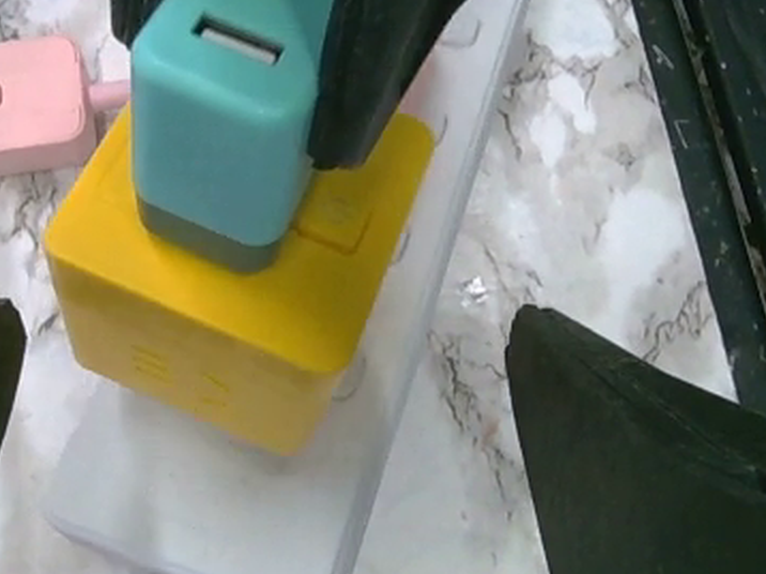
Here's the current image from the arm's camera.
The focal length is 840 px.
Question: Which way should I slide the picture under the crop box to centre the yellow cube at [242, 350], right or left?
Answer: Right.

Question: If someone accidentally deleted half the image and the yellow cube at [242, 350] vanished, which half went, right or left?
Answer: Left.

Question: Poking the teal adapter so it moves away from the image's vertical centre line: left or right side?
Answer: Right.

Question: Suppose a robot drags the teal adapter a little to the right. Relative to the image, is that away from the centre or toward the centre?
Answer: Toward the centre.

